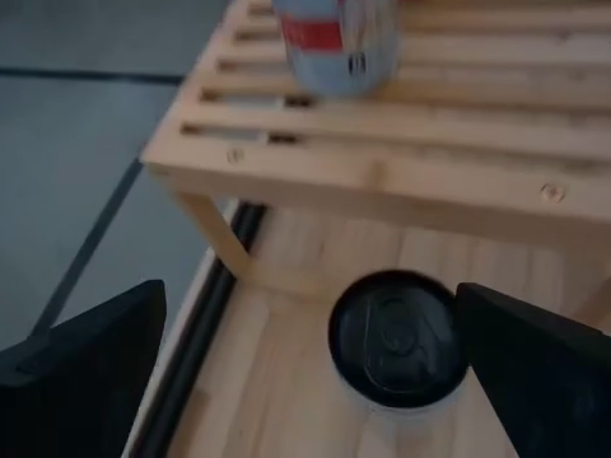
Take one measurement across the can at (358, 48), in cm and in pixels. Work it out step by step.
True span ≈ 5.3 cm
Edges: (287, 48), (397, 48)
Span in the image = 397 - 287 = 110 px
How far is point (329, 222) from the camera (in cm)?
37.2
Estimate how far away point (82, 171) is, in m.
1.80
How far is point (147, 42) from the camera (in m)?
2.25
